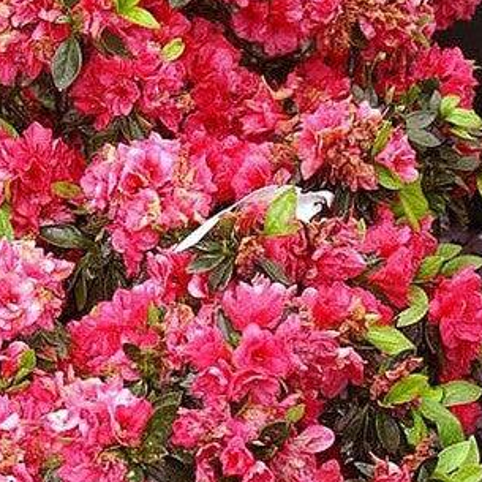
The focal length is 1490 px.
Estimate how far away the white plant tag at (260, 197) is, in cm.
180.3
